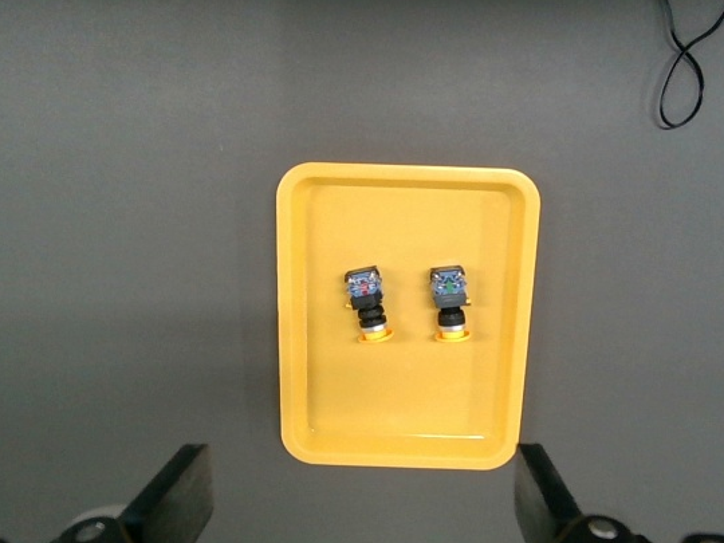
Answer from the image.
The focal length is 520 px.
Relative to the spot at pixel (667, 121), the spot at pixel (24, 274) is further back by 3 inches.
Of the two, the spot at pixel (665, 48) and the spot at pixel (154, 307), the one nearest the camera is the spot at pixel (665, 48).
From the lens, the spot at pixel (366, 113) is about 21 inches away.
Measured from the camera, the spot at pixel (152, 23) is 21 inches away.
